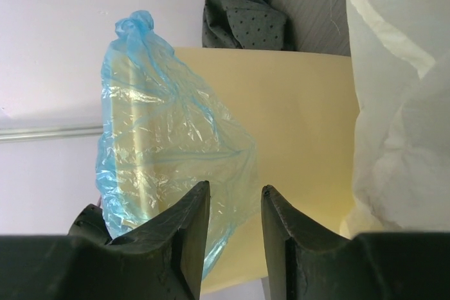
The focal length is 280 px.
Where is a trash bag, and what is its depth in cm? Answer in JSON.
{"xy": [174, 142], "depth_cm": 15.7}
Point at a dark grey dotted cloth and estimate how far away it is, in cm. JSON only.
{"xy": [244, 25], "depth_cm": 45.6}
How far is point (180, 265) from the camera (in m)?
0.07
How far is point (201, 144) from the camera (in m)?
0.16
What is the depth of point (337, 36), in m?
0.34
